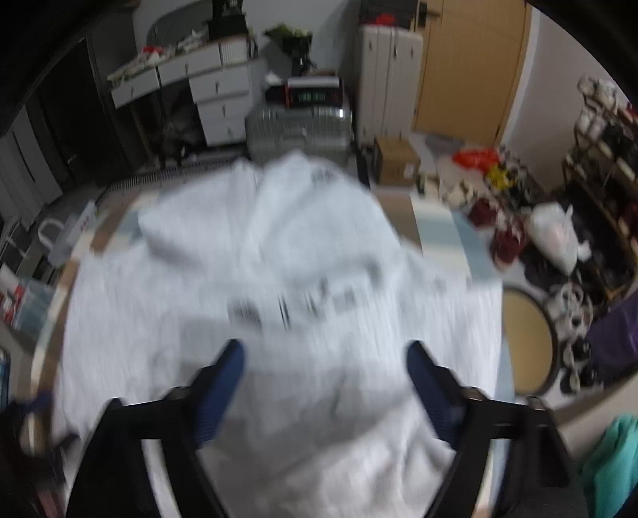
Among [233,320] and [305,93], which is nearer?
[233,320]

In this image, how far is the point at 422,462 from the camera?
13.5 cm

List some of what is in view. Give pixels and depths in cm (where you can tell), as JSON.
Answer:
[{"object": "teal cloth", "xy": [610, 466]}, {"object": "round cream stool", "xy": [526, 339], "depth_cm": 37.5}]

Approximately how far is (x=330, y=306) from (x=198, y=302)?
121 mm

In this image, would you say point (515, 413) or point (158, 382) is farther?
point (158, 382)

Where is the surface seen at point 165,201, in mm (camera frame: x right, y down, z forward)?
(-194, -91, 241)

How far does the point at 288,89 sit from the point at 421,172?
2.332 ft

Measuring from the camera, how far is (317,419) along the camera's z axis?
0.158 meters

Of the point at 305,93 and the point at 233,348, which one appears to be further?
the point at 305,93

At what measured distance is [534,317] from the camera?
382mm

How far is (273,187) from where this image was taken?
267mm

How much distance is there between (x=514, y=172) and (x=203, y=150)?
6.206 ft

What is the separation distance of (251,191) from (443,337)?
0.838 feet

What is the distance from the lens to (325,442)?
0.494ft

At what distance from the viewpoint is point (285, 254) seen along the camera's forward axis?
0.229 m

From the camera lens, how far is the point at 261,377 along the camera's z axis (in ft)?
0.553

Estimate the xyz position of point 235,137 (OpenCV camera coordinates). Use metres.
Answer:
(-0.501, -0.767, 1.138)

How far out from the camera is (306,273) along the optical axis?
222 millimetres
